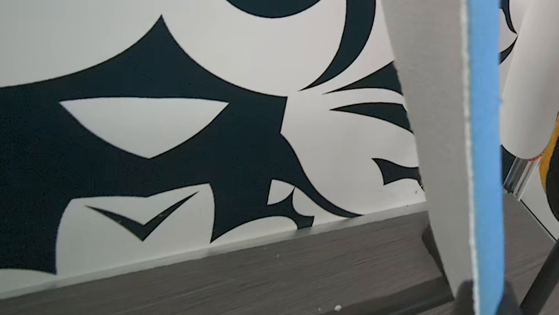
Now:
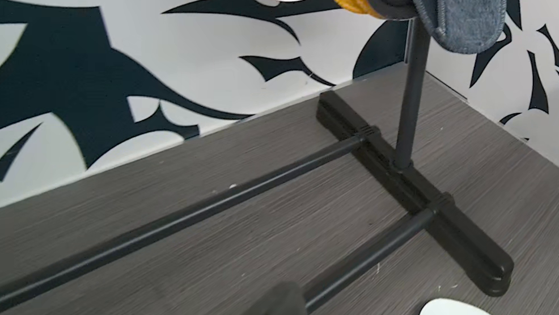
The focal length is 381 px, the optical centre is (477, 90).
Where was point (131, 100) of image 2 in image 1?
[273, 183]
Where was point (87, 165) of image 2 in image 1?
[212, 238]
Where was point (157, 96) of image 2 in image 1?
[294, 184]
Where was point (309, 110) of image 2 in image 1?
[415, 227]
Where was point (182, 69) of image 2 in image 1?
[323, 162]
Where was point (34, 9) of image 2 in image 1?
[239, 91]
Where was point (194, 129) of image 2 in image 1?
[309, 220]
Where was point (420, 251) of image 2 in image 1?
out of view
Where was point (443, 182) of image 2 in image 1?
out of view
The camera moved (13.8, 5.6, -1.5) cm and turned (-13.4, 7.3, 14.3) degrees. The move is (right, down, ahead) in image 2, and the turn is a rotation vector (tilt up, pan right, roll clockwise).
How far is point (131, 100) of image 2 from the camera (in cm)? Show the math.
In image 1: (273, 183)
Lens distortion: small, but non-square pixels can throw off triangulation
Estimated depth ≈ 46.8 cm
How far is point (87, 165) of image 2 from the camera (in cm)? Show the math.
In image 1: (212, 238)
Lens distortion: small, but non-square pixels can throw off triangulation
Estimated depth ≈ 45.6 cm
